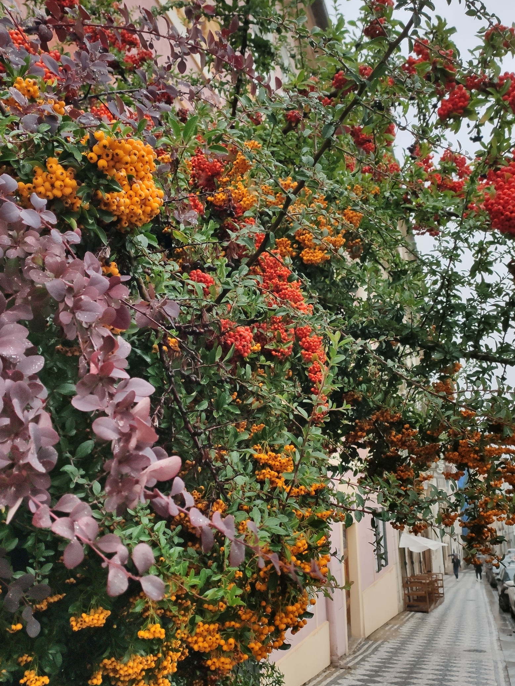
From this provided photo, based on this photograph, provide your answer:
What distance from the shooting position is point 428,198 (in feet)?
13.0

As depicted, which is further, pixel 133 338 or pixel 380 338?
pixel 380 338

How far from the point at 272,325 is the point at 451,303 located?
183 cm

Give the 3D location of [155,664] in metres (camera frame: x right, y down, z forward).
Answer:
(-0.27, 0.86, 1.68)

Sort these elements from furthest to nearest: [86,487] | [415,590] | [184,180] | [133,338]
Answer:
[415,590], [184,180], [133,338], [86,487]

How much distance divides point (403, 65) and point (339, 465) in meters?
2.22

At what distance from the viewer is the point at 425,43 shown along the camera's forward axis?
2054 mm

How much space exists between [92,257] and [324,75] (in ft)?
10.4

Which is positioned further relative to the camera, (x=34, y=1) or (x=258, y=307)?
(x=34, y=1)

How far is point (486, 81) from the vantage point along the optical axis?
349 cm

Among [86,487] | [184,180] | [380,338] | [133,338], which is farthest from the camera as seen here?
[380,338]

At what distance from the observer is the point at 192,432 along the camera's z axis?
69.1 inches

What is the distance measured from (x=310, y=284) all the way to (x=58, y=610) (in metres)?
2.44

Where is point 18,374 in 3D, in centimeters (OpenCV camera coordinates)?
(-36, 5, 98)

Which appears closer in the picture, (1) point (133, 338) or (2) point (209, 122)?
(1) point (133, 338)

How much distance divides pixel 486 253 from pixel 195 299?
2.45 metres

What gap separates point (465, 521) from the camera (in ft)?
11.3

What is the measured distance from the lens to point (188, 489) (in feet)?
6.52

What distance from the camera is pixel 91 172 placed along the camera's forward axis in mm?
1415

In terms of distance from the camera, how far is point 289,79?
387 cm

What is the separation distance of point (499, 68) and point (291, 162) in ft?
4.17

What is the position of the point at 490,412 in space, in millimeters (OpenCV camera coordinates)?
(1183, 353, 3245)

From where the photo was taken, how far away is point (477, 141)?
400cm
